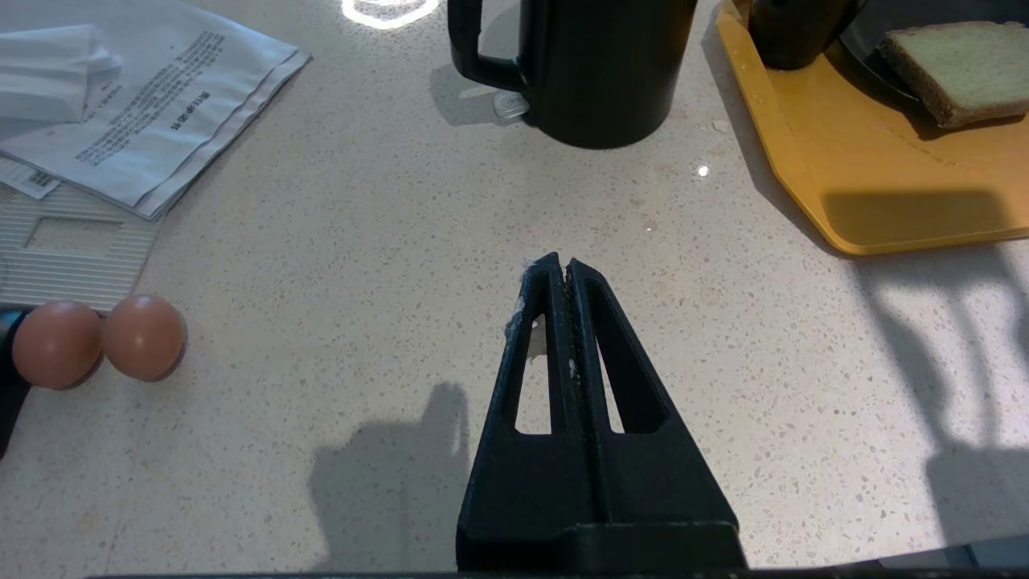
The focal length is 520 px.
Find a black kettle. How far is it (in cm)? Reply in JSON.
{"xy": [591, 73], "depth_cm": 37.1}
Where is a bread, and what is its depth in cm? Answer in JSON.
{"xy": [959, 61], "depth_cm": 43.3}
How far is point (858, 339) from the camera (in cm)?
36.9
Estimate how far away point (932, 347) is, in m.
0.366
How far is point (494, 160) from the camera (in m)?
0.438
